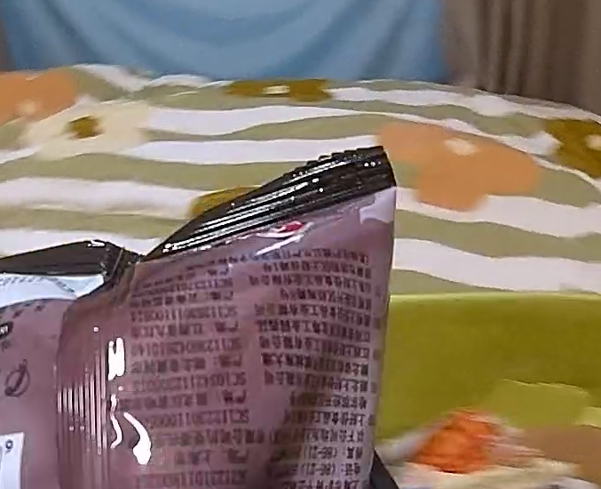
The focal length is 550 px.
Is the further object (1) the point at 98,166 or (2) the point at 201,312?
(1) the point at 98,166

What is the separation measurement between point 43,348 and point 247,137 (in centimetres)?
98.2

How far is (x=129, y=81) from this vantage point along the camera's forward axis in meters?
1.294

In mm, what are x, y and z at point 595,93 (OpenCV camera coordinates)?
(806, -416, 1274)

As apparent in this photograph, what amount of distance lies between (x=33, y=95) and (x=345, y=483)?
1.307 m

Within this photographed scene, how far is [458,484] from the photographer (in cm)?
28.2

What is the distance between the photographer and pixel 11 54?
1460 mm

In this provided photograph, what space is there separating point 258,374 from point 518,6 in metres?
1.347

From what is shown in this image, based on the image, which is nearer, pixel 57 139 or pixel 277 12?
pixel 57 139

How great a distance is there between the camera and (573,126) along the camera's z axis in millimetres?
1115

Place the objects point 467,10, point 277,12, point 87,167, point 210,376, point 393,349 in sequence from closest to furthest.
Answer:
point 210,376 → point 393,349 → point 87,167 → point 467,10 → point 277,12

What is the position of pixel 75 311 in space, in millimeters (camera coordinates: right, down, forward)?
(-36, 10, 81)

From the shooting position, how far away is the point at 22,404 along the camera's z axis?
7.3 centimetres

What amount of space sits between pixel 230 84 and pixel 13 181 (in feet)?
1.822

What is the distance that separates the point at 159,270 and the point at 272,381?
0.086ft

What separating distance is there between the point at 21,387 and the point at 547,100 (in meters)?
1.549

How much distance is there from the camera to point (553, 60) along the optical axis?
4.268 feet

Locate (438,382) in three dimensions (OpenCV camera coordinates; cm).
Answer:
(10.1, 9.4, 37.2)

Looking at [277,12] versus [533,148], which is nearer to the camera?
[533,148]

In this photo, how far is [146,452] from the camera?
0.243 ft

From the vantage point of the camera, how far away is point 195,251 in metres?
0.091

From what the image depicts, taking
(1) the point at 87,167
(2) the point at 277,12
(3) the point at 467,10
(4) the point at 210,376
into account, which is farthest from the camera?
(2) the point at 277,12

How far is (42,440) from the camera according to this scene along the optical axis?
0.071 meters
